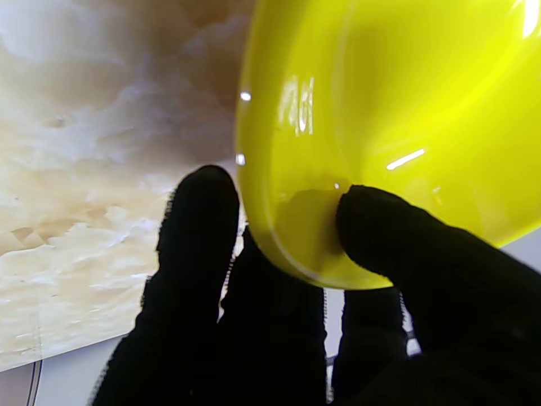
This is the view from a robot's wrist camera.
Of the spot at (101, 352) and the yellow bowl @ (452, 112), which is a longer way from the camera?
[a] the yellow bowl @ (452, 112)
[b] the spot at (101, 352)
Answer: b
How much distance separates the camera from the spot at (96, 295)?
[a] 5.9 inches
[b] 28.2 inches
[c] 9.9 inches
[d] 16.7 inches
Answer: c
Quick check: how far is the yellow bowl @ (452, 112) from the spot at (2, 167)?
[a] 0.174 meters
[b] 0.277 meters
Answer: a
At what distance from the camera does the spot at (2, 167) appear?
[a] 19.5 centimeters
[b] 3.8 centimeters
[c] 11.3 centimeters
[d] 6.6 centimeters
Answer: c
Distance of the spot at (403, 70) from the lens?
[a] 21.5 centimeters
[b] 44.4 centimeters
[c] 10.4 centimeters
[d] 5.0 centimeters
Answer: c
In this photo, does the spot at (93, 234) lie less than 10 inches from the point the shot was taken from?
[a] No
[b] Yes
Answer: b
